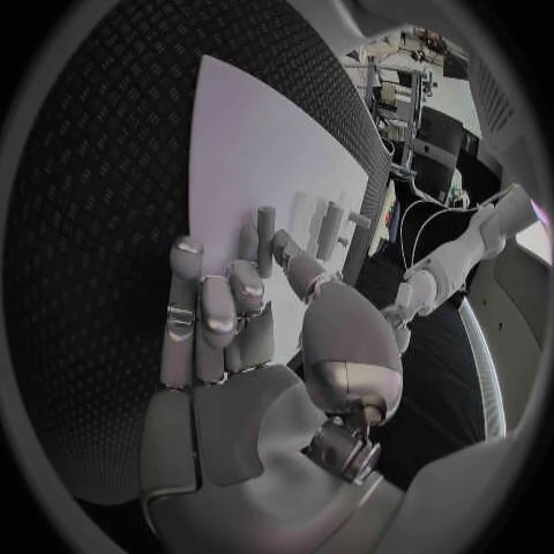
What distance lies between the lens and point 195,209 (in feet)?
0.298

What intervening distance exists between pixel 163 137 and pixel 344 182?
25.3 centimetres

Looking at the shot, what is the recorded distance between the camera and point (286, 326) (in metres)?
0.264

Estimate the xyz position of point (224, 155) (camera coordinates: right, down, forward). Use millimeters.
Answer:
(-33, -66, 90)

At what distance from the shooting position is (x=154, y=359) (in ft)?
0.351

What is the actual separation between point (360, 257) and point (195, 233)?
61.8cm

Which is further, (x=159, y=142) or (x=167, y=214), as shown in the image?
(x=167, y=214)

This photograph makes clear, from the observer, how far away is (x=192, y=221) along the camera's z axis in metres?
0.092

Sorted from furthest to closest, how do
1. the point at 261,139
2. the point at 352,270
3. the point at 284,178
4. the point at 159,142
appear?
the point at 352,270
the point at 284,178
the point at 261,139
the point at 159,142

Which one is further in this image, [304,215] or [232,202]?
[304,215]

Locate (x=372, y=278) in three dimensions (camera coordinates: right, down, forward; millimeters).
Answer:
(1322, 27, 1804)

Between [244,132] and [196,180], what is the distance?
0.146ft

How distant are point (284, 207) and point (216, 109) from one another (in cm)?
9.5

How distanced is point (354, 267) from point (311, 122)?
49.8cm

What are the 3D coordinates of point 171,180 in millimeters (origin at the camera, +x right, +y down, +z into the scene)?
(-62, -47, 76)

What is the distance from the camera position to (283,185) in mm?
138

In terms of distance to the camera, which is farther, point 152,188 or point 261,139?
point 261,139

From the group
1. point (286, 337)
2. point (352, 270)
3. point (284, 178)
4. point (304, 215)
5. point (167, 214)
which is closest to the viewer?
point (167, 214)

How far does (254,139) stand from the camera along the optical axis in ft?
0.325

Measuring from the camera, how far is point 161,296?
0.319 ft

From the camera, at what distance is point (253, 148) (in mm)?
102

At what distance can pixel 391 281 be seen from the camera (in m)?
1.781

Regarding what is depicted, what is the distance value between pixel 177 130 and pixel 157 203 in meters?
0.037
